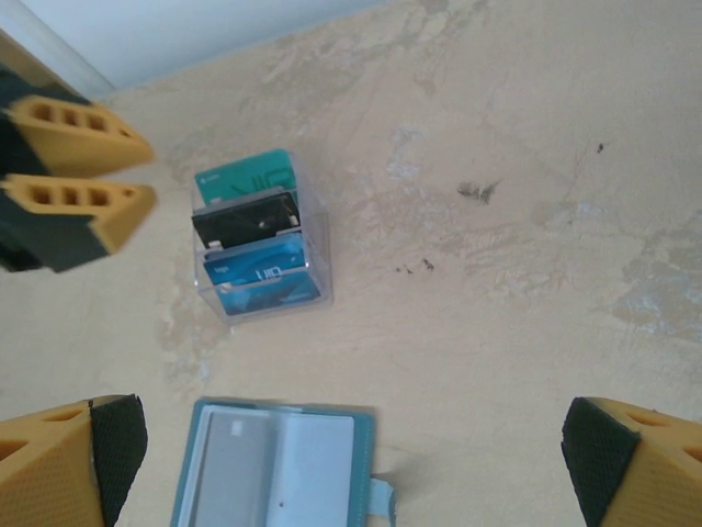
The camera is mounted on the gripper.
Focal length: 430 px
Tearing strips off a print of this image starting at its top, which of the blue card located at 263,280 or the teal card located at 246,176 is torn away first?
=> the teal card
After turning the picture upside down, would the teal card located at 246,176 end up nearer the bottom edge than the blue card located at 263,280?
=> yes
